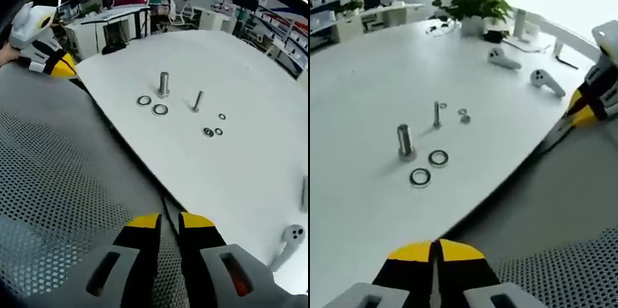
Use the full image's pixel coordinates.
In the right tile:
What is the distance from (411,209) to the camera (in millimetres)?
254

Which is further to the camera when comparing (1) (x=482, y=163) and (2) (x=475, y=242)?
(1) (x=482, y=163)

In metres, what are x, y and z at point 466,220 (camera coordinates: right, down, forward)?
(0.006, 0.101, 0.262)

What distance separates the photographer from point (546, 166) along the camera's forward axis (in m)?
0.337

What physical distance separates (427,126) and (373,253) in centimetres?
26.0

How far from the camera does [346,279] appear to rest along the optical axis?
6.62 inches

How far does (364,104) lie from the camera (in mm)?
391

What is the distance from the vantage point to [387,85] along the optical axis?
0.449 meters

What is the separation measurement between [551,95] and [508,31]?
2.341 ft

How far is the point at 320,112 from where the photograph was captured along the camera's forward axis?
1.185ft

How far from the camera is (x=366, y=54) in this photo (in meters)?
0.612

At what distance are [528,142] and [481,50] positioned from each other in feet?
1.752

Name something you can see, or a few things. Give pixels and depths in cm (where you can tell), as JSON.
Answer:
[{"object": "thick threaded stud", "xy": [405, 141], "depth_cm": 27.4}, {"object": "thinner bolt", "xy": [437, 114], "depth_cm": 33.9}, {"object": "white table", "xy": [335, 209], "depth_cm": 22.8}, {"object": "potted plant", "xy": [476, 1]}]

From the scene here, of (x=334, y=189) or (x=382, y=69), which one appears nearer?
(x=334, y=189)

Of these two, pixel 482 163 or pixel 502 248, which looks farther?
pixel 482 163

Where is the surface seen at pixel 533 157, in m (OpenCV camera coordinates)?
(0.143, 0.006, 0.353)

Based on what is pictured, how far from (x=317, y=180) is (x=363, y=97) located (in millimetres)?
258

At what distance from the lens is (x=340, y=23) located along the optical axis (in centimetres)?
179.2
